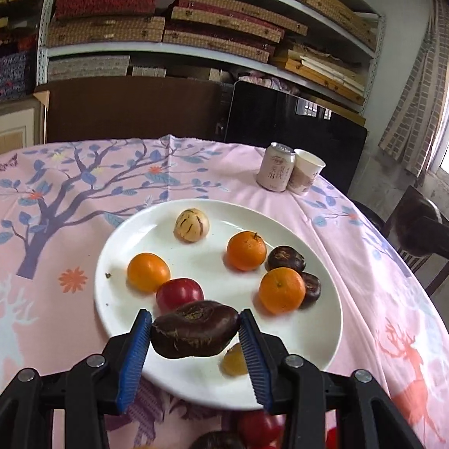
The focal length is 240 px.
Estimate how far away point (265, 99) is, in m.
0.939
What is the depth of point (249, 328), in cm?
10.1
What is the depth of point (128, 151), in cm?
47.4
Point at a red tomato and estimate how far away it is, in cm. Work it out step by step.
Pixel: (179, 294)
Edges: (156, 301), (199, 285)
Size in the image = √((199 − 156)² + (301 − 285)²) = 46 px
True size ≈ 3.9 cm
Depth = focal length × true size ÷ size in the image = 240 × 3.9 ÷ 46 = 20.3 cm
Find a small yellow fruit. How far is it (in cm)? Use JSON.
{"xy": [234, 362], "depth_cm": 17.5}
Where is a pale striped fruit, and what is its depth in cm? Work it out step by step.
Pixel: (192, 225)
Edges: (175, 234), (206, 217)
Size in the image = √((206 − 175)² + (234 − 217)²) = 35 px
True size ≈ 4.3 cm
Depth = focal length × true size ÷ size in the image = 240 × 4.3 ÷ 35 = 29.5 cm
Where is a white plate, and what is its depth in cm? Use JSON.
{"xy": [314, 350], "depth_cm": 20.0}
